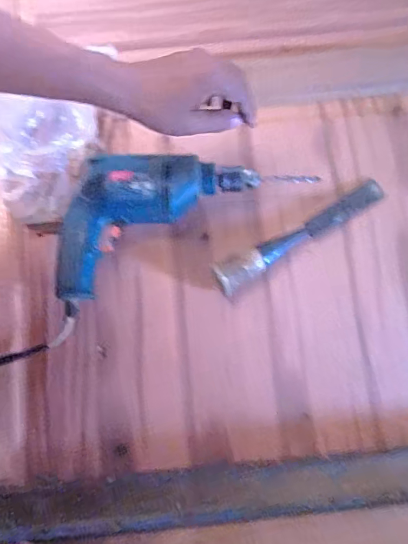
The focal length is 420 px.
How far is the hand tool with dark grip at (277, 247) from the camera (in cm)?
50.8
